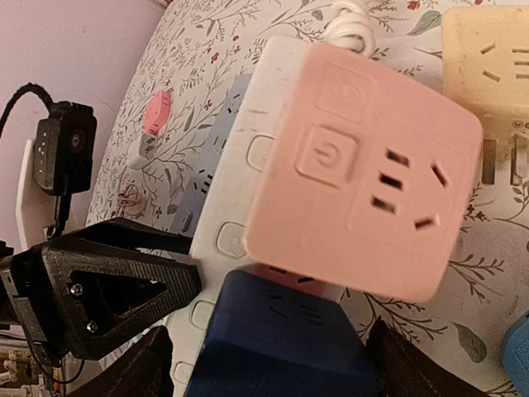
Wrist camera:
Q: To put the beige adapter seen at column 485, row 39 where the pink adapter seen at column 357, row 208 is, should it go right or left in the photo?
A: left
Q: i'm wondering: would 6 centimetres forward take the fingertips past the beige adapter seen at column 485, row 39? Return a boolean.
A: true
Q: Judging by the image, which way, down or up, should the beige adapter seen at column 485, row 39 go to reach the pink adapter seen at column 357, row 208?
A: down
